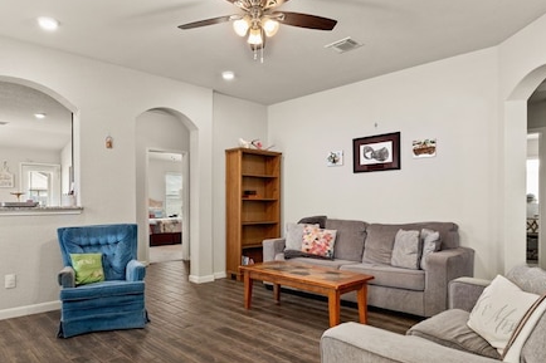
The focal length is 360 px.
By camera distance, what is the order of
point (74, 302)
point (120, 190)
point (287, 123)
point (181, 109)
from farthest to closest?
point (287, 123) → point (181, 109) → point (120, 190) → point (74, 302)

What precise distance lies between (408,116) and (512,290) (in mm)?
3190

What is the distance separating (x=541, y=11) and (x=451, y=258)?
2.29m

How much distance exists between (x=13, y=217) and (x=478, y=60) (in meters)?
5.23

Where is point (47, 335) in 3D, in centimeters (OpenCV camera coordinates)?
(-197, 135, 297)

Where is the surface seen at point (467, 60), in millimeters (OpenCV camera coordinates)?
(2167, -1355, 4377)

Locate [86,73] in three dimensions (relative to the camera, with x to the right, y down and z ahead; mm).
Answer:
(-2122, -1223, 3998)

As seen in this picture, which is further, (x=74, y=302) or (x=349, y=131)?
(x=349, y=131)

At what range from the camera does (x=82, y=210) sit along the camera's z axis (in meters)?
3.89

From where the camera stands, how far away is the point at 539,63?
3.52 m

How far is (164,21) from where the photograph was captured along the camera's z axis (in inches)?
128

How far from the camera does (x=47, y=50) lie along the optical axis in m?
3.71

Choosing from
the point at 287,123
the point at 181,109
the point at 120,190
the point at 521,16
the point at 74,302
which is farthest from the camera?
the point at 287,123

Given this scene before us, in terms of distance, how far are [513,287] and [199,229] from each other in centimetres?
386

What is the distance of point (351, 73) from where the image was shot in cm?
490

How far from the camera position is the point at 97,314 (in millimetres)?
3051

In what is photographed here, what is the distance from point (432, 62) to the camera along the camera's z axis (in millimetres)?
4612

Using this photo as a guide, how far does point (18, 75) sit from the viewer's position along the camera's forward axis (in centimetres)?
350

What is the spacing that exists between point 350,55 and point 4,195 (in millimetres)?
8741

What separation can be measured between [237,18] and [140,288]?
96.0 inches

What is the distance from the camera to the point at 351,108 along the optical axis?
534 centimetres

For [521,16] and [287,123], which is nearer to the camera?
[521,16]
